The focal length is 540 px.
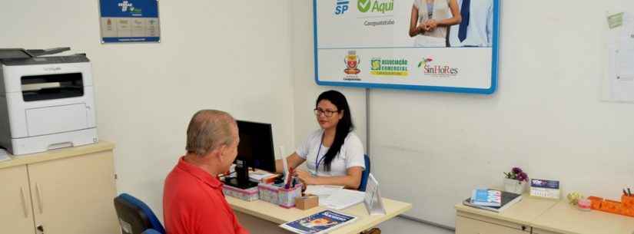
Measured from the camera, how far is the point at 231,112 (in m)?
4.02

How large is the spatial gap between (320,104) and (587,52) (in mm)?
1501

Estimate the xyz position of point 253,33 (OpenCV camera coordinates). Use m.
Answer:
(-0.48, -0.63, 4.10)

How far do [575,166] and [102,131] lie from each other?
2.73m

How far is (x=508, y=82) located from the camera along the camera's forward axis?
317 cm

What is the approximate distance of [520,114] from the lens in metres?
3.16

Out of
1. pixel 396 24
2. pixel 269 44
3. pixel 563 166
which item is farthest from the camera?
pixel 269 44

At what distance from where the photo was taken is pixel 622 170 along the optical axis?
2840mm

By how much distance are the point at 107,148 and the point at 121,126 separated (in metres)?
0.57

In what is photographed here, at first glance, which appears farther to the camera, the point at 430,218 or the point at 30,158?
the point at 430,218

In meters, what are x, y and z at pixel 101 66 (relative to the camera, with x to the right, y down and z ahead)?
(-1.28, -0.30, 3.22)

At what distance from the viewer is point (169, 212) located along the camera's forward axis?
2.04 metres

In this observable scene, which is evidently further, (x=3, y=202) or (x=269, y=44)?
(x=269, y=44)

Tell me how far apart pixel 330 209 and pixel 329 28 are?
5.74 feet

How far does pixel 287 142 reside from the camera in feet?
14.7

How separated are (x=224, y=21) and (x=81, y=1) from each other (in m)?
1.04

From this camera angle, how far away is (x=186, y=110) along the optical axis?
147 inches

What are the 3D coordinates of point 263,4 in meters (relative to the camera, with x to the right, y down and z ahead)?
(-0.41, -0.86, 4.14)

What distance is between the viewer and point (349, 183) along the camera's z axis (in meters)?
3.12

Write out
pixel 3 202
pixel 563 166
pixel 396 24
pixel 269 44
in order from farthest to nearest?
pixel 269 44 → pixel 396 24 → pixel 563 166 → pixel 3 202

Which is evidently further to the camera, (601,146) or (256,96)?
(256,96)

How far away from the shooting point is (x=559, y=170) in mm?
3059

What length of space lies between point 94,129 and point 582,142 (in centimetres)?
260
